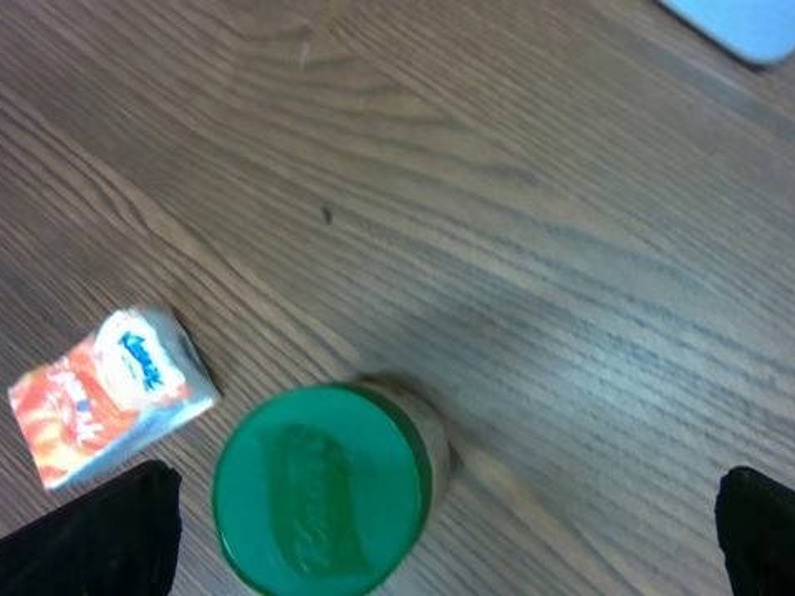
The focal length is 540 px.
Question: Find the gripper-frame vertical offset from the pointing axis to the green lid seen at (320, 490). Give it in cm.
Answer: Down: 4.9 cm

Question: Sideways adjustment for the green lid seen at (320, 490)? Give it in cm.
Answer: Left: 4.2 cm

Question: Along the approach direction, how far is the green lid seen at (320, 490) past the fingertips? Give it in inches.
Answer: Approx. 2.0 in

